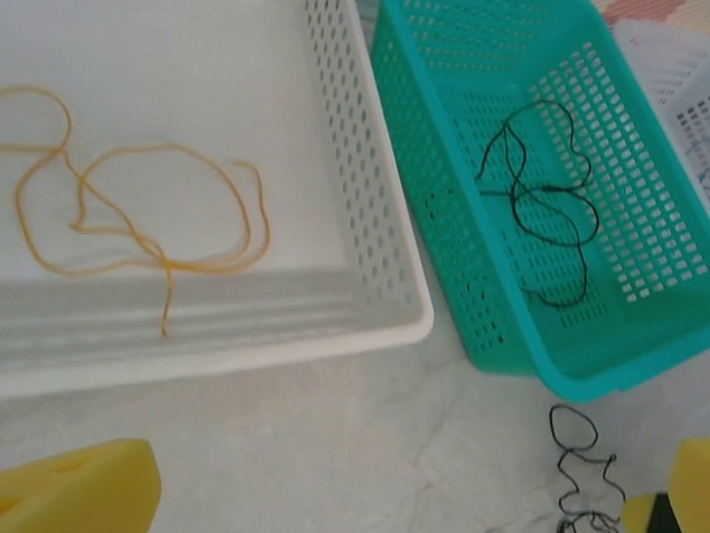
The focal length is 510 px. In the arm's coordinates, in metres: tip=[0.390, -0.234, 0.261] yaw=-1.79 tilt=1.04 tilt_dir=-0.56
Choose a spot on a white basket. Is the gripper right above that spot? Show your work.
White basket: at (224, 56)
Going straight down, the gripper lands at: (198, 519)
Gap right in the picture ≈ -0.041 m, ignoring height (the point only appears right of the landing spot because of the viewpoint)
Gap up in the picture ≈ 0.321 m
Picture right, in the arm's axes = (cos(yaw), sin(yaw)) = (cos(-1.79), sin(-1.79)) = (-0.217, -0.976)
Picture up, in the arm's axes = (-sin(yaw), cos(yaw)) = (0.976, -0.217)
Move = gap right × picture right + gap up × picture up = -0.041 × (-0.217, -0.976) + 0.321 × (0.976, -0.217) = (0.322, -0.030) m
Target = tip + move = (0.390, -0.234) + (0.322, -0.030) = (0.712, -0.264) m
Length of the move = √(0.322² + (-0.030)²) = 0.323 m
Lined up (within 0.02 m)? 0.323 ≥ 0.02, so no
